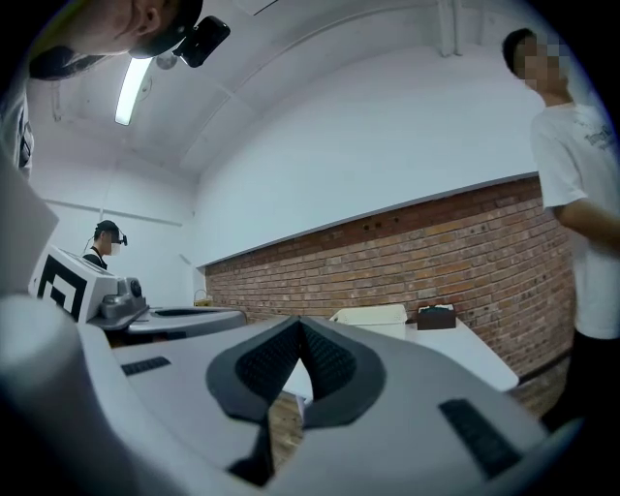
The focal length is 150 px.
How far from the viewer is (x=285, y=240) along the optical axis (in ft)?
3.636

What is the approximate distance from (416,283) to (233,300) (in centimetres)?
170.7

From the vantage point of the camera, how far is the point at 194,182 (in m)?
2.136

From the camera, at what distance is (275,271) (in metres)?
1.232

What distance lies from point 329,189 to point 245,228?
2.709ft

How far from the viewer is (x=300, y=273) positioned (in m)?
1.103

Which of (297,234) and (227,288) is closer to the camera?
(297,234)

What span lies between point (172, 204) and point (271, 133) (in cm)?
189.8

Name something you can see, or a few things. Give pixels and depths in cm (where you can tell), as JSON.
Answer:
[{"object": "table", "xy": [465, 347]}, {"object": "basket", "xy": [373, 318], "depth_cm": 72.9}]

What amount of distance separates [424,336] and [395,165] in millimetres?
890

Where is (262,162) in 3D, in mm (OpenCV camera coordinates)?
(-422, -813, 1248)

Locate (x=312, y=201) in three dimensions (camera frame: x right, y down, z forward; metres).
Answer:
(0.039, -0.299, 0.933)

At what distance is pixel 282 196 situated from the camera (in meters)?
1.070

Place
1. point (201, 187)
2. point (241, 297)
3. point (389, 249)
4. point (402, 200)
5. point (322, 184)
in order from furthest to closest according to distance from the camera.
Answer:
point (201, 187), point (241, 297), point (322, 184), point (389, 249), point (402, 200)

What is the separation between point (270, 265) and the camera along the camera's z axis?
1.266 meters

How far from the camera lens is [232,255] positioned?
138.4 cm

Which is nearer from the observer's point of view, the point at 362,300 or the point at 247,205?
the point at 362,300

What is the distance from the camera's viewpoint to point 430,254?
678mm
